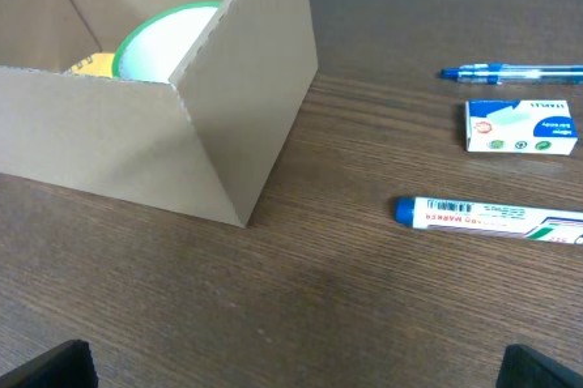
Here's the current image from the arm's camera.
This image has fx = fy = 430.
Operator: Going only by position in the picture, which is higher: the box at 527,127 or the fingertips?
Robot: the box at 527,127
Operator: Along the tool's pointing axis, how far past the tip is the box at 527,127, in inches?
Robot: 5.9 in
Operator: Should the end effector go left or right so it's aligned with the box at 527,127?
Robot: right
